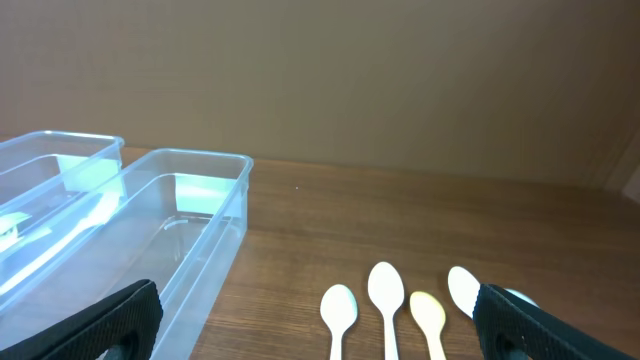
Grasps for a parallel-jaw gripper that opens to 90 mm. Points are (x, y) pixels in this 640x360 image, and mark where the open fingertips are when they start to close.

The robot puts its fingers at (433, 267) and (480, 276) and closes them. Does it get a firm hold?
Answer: No

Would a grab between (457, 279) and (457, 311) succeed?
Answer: No

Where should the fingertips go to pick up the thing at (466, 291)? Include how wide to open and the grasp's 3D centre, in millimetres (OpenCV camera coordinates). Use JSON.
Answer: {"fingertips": [[435, 283], [482, 303]], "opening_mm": 49, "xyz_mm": [151, 122, 345]}

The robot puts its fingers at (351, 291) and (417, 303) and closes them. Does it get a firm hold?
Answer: Yes

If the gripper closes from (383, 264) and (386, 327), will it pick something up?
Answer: No

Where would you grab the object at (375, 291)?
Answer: [[355, 312], [410, 275]]

